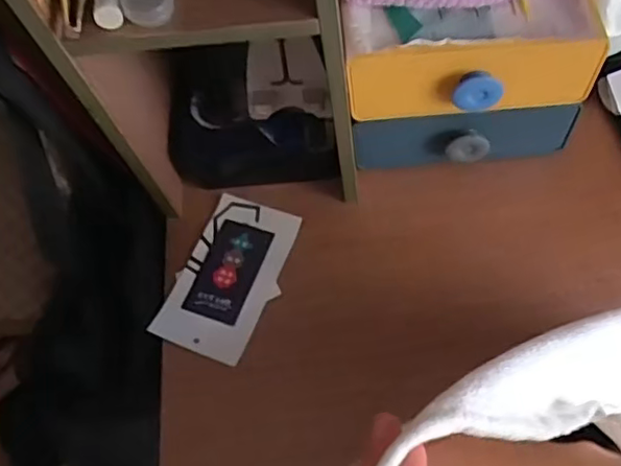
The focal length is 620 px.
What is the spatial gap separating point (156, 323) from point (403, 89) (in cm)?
27.8

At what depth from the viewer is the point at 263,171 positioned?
574 mm

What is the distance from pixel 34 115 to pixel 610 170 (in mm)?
467

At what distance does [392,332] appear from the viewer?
0.53 m

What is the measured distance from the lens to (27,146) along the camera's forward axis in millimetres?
460

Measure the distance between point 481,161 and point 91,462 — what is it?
1.574 feet

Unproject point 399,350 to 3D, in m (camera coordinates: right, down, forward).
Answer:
(0.076, 0.100, 0.521)

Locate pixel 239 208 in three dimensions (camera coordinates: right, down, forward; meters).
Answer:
(-0.061, -0.022, 0.576)

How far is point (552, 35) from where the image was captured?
1.477ft

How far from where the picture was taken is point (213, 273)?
0.56 m

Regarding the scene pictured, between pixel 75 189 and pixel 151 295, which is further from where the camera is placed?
pixel 151 295

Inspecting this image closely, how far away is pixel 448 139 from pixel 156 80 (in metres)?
0.26

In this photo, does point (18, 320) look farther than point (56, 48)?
Yes

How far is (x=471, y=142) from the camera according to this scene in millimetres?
531

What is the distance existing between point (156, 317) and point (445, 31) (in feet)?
1.07

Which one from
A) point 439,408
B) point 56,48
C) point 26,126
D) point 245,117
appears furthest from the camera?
point 245,117

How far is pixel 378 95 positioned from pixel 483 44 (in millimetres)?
90

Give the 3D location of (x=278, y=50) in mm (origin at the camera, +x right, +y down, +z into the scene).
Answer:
(-24, -147, 518)

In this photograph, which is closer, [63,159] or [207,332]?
[63,159]

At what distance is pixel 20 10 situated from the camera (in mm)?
372

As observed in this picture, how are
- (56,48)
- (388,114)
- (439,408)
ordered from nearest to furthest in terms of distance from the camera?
(439,408)
(56,48)
(388,114)

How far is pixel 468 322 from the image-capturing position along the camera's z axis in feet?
1.71

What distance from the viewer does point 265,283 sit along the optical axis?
548 millimetres
